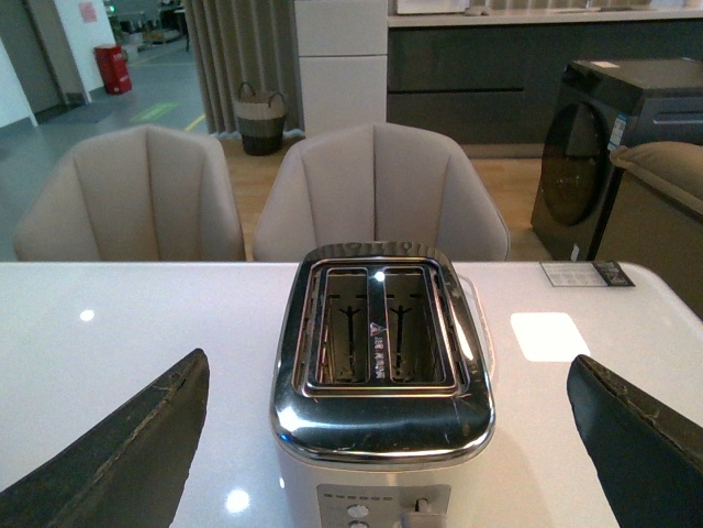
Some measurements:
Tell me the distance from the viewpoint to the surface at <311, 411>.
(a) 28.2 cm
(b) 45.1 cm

a

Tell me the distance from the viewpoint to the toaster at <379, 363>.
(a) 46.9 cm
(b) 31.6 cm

b

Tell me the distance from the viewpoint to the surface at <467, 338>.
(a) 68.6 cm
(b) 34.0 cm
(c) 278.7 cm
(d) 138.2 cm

b

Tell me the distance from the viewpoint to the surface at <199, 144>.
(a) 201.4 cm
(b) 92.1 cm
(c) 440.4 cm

b

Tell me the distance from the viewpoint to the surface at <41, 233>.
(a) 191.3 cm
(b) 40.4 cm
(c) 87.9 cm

c

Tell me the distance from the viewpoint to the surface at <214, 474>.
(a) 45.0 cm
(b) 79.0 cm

a

